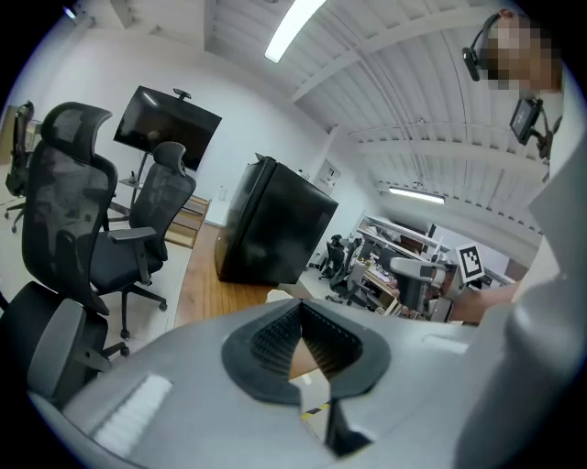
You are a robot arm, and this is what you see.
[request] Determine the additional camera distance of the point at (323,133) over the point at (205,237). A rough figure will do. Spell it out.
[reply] five feet
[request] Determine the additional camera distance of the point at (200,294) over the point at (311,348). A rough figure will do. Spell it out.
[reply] one foot
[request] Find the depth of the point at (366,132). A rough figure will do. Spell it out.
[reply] six feet
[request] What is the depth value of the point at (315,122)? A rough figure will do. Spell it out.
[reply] seven feet
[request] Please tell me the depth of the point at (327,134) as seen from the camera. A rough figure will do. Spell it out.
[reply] seven feet
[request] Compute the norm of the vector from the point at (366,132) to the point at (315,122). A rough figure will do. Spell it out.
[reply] three feet
